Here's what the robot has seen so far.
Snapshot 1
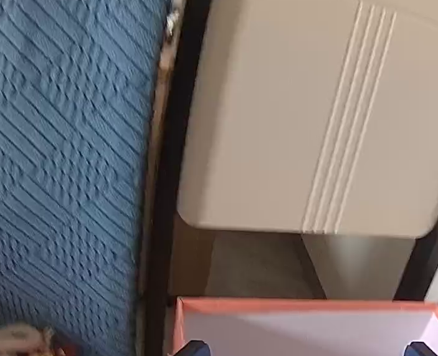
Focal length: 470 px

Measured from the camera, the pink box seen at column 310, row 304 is four hundred sixty-nine millimetres away.
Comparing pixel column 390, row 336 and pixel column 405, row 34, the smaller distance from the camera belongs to pixel column 405, row 34.
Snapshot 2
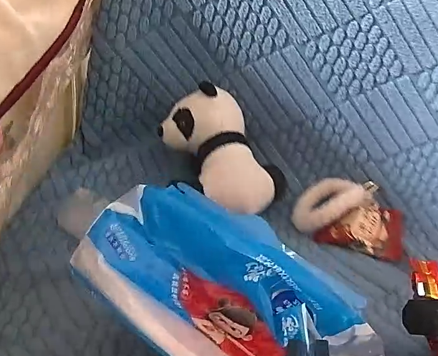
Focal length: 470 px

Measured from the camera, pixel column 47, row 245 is two hundred forty-eight millimetres away.
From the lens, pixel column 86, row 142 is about three hundred forty-six millimetres away.
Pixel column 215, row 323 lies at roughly one hundred fifty-seven millimetres from the camera.
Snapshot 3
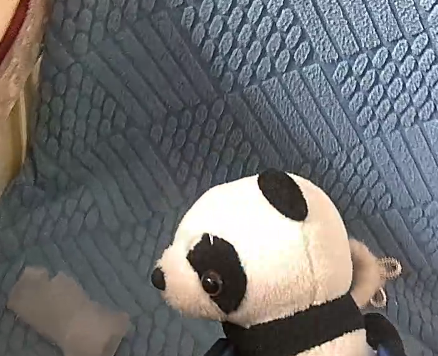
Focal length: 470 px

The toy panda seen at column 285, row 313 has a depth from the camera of one hundred thirty-four millimetres.
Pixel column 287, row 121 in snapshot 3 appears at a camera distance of two hundred eighty-five millimetres.
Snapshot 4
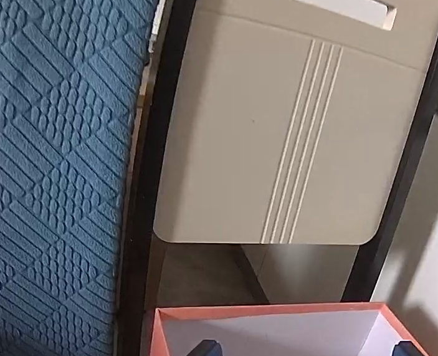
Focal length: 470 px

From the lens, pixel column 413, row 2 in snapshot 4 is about four hundred eighty-six millimetres away.
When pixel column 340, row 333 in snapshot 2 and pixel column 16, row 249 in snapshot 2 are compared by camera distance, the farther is pixel column 16, row 249 in snapshot 2.
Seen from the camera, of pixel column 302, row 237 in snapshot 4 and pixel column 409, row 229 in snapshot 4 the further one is pixel column 409, row 229 in snapshot 4.
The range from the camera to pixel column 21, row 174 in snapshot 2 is two hundred sixty-five millimetres.
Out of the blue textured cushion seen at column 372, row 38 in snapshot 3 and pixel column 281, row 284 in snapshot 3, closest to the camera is pixel column 281, row 284 in snapshot 3.
